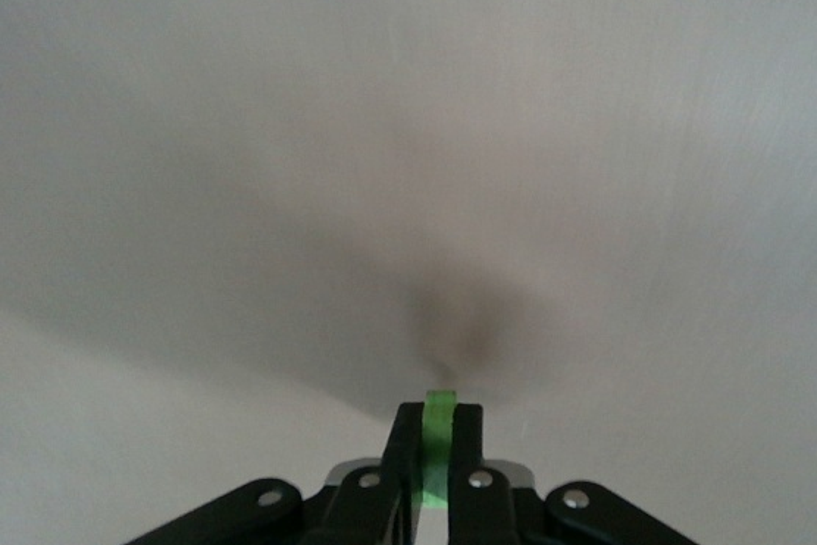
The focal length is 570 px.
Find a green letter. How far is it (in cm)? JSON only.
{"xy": [437, 444], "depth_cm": 14.1}
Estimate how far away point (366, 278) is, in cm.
16.0
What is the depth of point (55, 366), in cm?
17.6
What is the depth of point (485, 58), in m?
0.138
